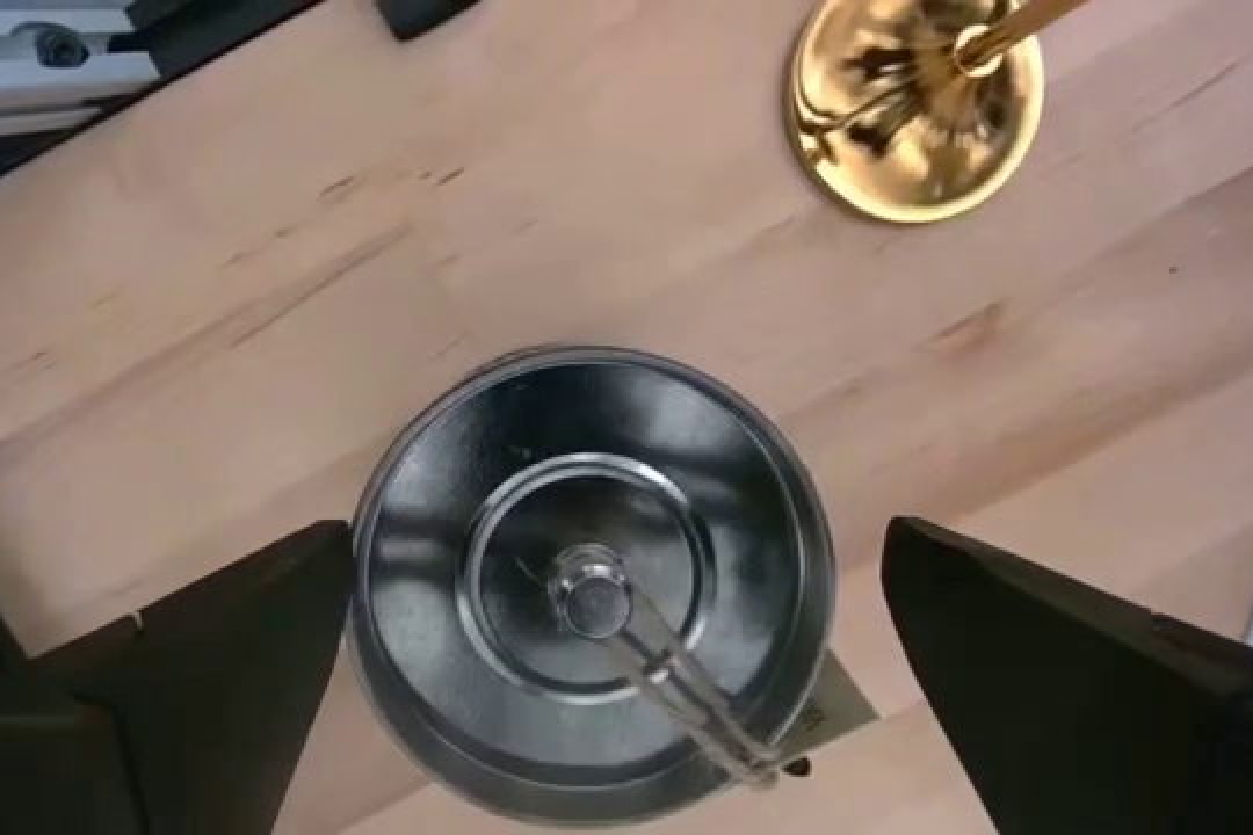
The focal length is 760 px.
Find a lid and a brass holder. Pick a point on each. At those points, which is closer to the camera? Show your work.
Lid: at (590, 490), depth ≈ 10.3 cm
Brass holder: at (915, 70), depth ≈ 18.7 cm
Comparison: 10.3 < 18.7
Answer: lid
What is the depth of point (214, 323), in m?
0.193
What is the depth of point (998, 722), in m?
0.083
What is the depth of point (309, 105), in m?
0.189
